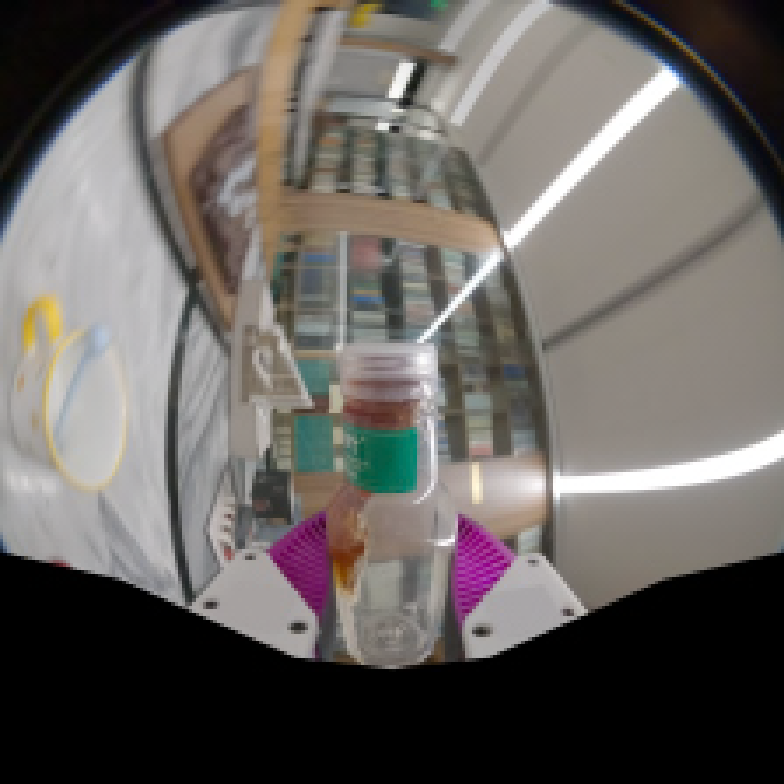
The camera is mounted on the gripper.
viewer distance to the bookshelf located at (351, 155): 325 cm.
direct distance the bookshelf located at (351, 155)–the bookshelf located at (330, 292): 243 cm.
